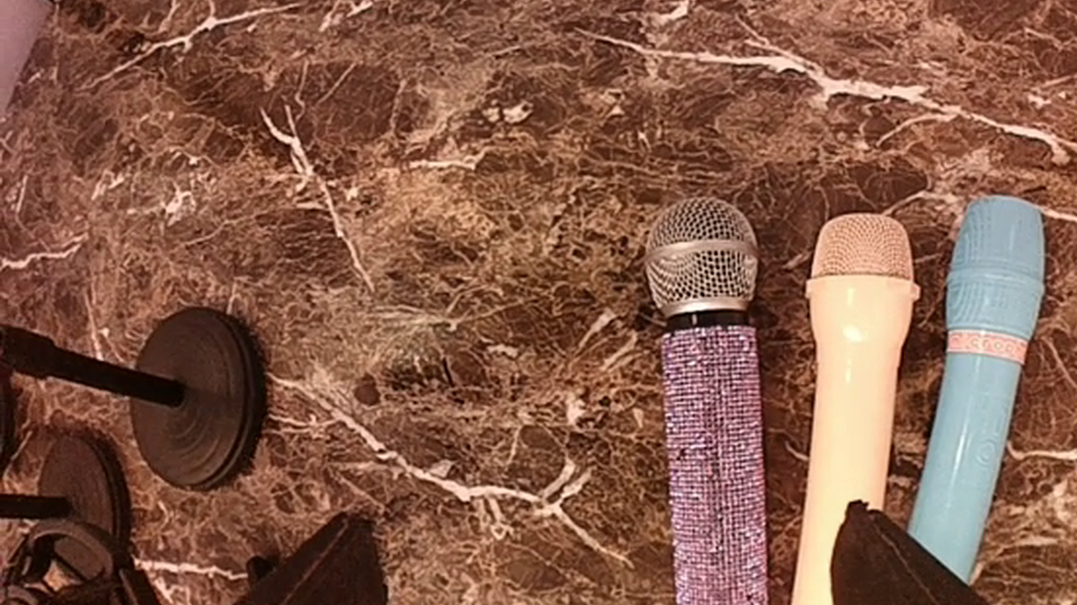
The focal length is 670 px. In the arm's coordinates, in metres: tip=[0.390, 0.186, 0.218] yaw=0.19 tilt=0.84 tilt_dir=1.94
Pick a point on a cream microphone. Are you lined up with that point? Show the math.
Cream microphone: pixel (843, 408)
Spot straight below the gripper: (692, 497)
Error right in the picture: about 0.062 m
Error up in the picture: about 0.032 m
Picture right, in the arm's axes = (cos(yaw), sin(yaw)) = (cos(0.19), sin(0.19)) = (0.982, 0.189)
Picture up, in the arm's axes = (-sin(yaw), cos(yaw)) = (-0.189, 0.982)
Move = error right * picture right + error up * picture up = 0.062 * (0.982, 0.189) + 0.032 * (-0.189, 0.982) = (0.055, 0.043) m
Target = tip + move = (0.390, 0.186) + (0.055, 0.043) = (0.445, 0.229) m
Distance to move = sqrt(0.055^2 + 0.043^2) = 0.070 m
Lined up (within 0.02 m)? 0.070 >= 0.02, so no
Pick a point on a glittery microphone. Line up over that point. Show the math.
Glittery microphone: pixel (713, 486)
Spot straight below the gripper: (692, 497)
Error right in the picture: about 0.009 m
Error up in the picture: about 0.003 m
Picture right, in the arm's axes = (cos(yaw), sin(yaw)) = (cos(0.19), sin(0.19)) = (0.982, 0.189)
Picture up, in the arm's axes = (-sin(yaw), cos(yaw)) = (-0.189, 0.982)
Move = error right * picture right + error up * picture up = 0.009 * (0.982, 0.189) + 0.003 * (-0.189, 0.982) = (0.008, 0.005) m
Target = tip + move = (0.390, 0.186) + (0.008, 0.005) = (0.398, 0.191) m
Distance to move = sqrt(0.008^2 + 0.005^2) = 0.009 m
Lined up already (within 0.02 m)? 0.009 < 0.02, so yes
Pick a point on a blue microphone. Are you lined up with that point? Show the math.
Blue microphone: pixel (980, 371)
Spot straight below the gripper: (692, 497)
Error right in the picture: about 0.122 m
Error up in the picture: about 0.041 m
Picture right, in the arm's axes = (cos(yaw), sin(yaw)) = (cos(0.19), sin(0.19)) = (0.982, 0.189)
Picture up, in the arm's axes = (-sin(yaw), cos(yaw)) = (-0.189, 0.982)
Move = error right * picture right + error up * picture up = 0.122 * (0.982, 0.189) + 0.041 * (-0.189, 0.982) = (0.112, 0.063) m
Target = tip + move = (0.390, 0.186) + (0.112, 0.063) = (0.502, 0.249) m
Distance to move = sqrt(0.112^2 + 0.063^2) = 0.129 m
Lined up (within 0.02 m)? 0.129 >= 0.02, so no
